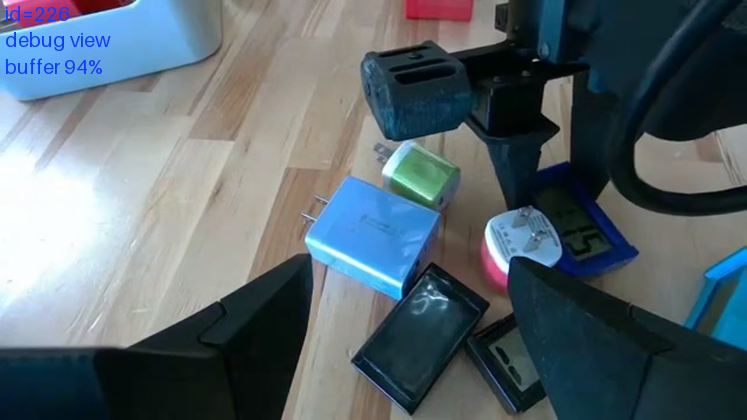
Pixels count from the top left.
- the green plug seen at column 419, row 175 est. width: 1.1 inches.
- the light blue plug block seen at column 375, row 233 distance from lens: 7.4 inches.
